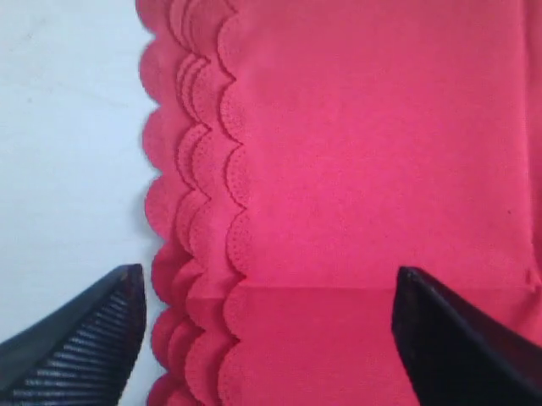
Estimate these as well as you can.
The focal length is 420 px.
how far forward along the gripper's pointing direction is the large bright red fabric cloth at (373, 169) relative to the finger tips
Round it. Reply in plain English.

The remaining forward travel before the fingers are even with the large bright red fabric cloth at (373, 169) is 12 cm.

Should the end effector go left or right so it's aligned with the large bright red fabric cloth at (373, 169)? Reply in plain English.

The large bright red fabric cloth at (373, 169) is positioned to the gripper's right.

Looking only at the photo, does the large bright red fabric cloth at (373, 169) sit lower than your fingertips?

No.

